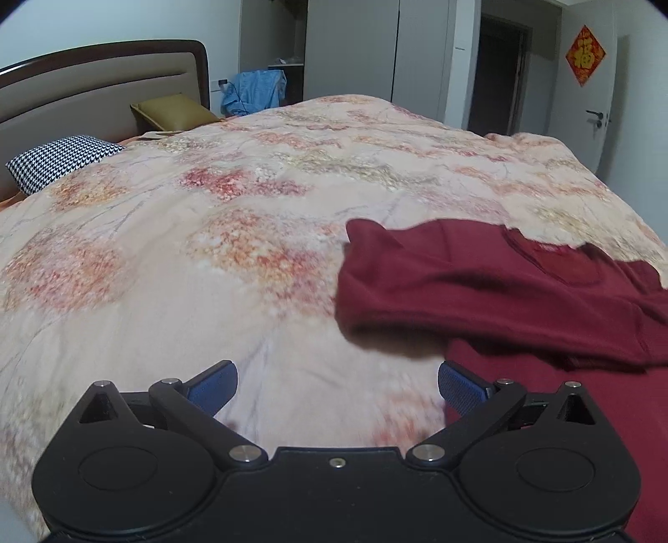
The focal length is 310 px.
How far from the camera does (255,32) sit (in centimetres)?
208.1

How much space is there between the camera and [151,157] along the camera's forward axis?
0.569 metres

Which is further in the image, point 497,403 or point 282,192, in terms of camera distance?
point 282,192

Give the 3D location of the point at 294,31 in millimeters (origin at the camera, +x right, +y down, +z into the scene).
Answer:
(-491, -2832, 2559)

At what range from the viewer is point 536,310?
0.765ft

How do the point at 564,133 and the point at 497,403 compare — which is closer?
the point at 497,403

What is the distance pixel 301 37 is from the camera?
2.631 m

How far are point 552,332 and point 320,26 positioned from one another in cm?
300.8

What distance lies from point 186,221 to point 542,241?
48.4 cm

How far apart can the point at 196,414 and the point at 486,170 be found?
80.9 centimetres

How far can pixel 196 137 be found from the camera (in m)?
0.745

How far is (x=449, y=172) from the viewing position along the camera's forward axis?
610 mm

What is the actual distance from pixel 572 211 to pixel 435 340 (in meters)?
0.559

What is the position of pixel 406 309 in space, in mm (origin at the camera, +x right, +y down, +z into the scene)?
(48, 15, 216)

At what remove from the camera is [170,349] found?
193 mm

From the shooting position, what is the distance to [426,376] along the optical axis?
198mm

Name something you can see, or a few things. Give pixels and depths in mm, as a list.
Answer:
- floral quilt (209, 233): 313 mm

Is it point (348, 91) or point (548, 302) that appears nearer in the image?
point (548, 302)
